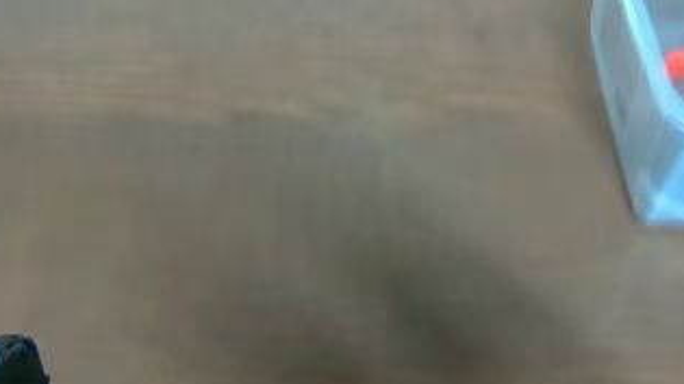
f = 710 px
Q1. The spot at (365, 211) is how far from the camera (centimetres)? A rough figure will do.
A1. Around 38 centimetres.

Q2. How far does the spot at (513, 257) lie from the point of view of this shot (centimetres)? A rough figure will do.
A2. Close to 36 centimetres.

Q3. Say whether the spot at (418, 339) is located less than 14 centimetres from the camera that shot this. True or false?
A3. false

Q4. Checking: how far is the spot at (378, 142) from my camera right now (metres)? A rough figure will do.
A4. Roughly 0.41 metres from the viewpoint.

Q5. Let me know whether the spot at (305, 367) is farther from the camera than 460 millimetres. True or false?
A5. false

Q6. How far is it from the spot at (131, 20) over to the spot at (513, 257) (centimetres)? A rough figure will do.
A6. They're about 31 centimetres apart.

